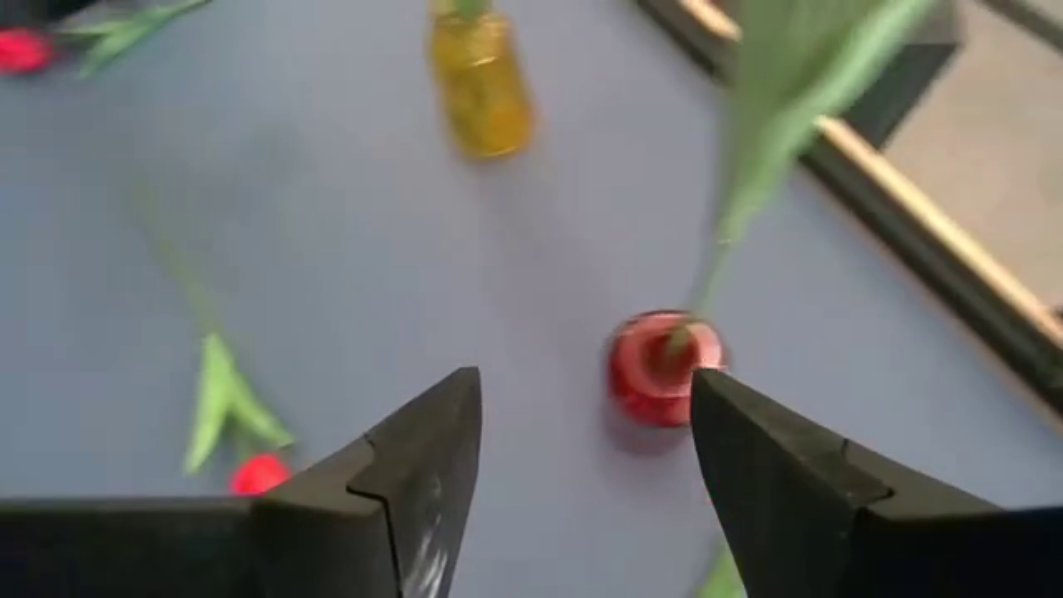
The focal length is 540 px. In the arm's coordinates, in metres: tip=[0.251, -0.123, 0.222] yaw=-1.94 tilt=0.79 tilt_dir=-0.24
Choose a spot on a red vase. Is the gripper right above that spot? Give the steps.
Red vase: at (651, 371)
Where the gripper would land: (608, 494)
Gap right in the image: about 0.022 m
Gap up in the image: about 0.040 m
Image right, in the arm's axes = (cos(yaw), sin(yaw)) = (cos(-1.94), sin(-1.94)) = (-0.361, -0.933)
Image up, in the arm's axes = (-sin(yaw), cos(yaw)) = (0.933, -0.361)
Move = gap right * image right + gap up * image up = 0.022 * (-0.361, -0.933) + 0.040 * (0.933, -0.361) = (0.029, -0.035) m
Goal = tip + move = (0.251, -0.123) + (0.029, -0.035) = (0.280, -0.158) m
Distance to move = sqrt(0.029^2 + (-0.035)^2) = 0.045 m
Lined up (within 0.02 m)? 0.045 >= 0.02, so no
